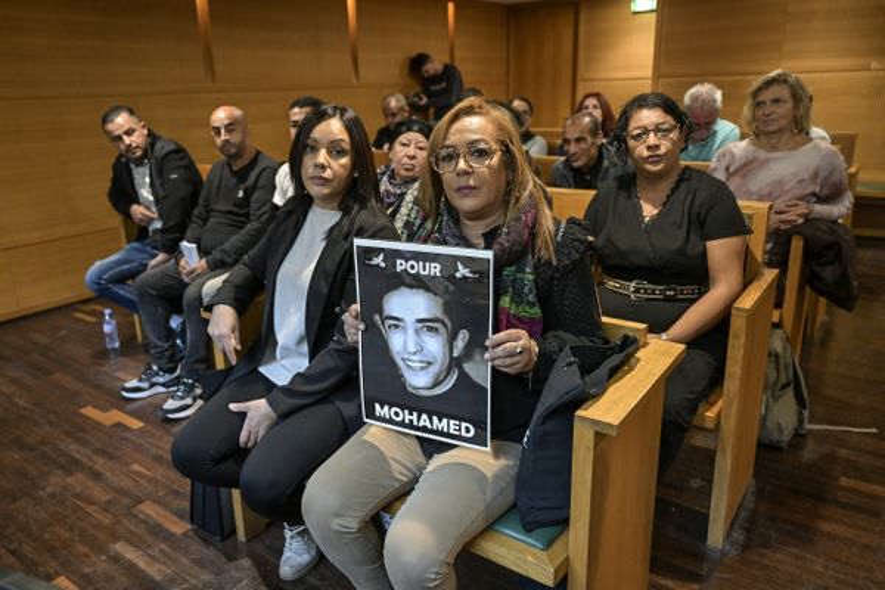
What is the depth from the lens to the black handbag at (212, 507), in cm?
207.5
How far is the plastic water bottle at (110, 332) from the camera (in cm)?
366.2
